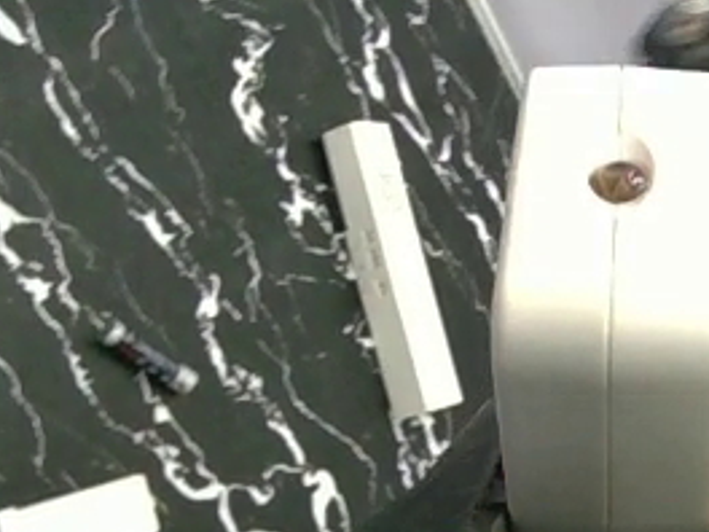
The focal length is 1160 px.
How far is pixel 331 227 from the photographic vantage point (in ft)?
1.989

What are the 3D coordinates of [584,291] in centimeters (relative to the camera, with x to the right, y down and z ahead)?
(1.7, 0.2, 8.5)

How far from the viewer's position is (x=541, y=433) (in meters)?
0.091

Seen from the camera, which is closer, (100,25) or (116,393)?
(116,393)

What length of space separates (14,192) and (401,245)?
0.641 ft

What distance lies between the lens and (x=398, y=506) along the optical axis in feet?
0.340

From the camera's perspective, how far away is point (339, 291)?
1.959 ft

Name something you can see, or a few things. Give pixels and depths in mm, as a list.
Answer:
- slim white plastic remote control (613, 294): 85 mm

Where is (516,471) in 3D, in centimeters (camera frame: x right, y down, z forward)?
(1.3, 1.7, 9.5)

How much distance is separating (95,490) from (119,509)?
0.013 metres

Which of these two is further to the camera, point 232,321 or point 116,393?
point 232,321

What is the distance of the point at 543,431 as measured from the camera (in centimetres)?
9.1

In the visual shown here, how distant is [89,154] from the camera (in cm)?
50.8

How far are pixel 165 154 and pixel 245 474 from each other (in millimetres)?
142

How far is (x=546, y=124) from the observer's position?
0.317 feet

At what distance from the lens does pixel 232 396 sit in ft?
1.725
